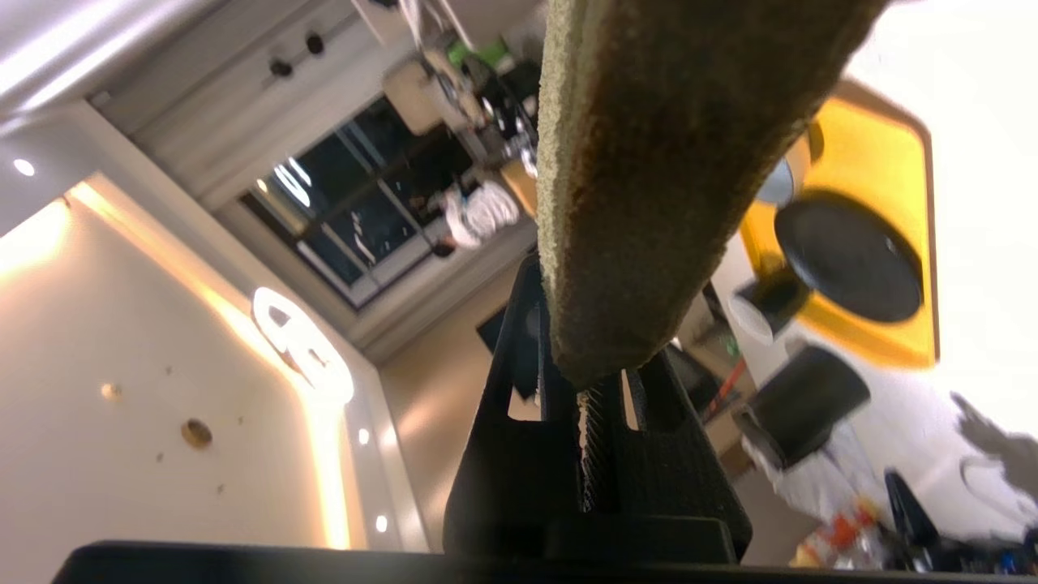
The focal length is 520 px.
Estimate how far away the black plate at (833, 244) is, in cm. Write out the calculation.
Actual size ~ 18.8 cm
Edge pixels: (778, 210), (921, 299)
Size in the image = sqrt((921 - 778)**2 + (299 - 210)**2) = 168 px
Distance from the camera = focal length * actual size / size in the image = 520 * 18.8 / 168 = 58.2 cm
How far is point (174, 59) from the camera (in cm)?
383.1
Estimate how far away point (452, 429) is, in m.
4.208
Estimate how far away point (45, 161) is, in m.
3.172
